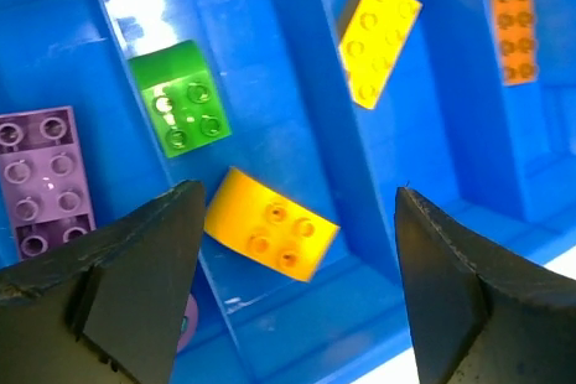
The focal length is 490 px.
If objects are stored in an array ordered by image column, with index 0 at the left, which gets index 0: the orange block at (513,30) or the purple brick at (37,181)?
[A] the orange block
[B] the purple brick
[B]
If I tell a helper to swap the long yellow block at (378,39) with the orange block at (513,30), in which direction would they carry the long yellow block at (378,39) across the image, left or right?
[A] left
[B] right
[B]
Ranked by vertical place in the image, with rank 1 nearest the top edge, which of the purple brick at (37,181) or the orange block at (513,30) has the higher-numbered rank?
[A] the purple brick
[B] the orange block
[A]
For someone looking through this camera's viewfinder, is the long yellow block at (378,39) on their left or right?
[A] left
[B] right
[B]
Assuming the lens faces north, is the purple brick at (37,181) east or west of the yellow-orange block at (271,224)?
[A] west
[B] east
[A]
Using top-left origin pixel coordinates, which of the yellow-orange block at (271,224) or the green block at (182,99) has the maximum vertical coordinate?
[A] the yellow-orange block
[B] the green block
[A]
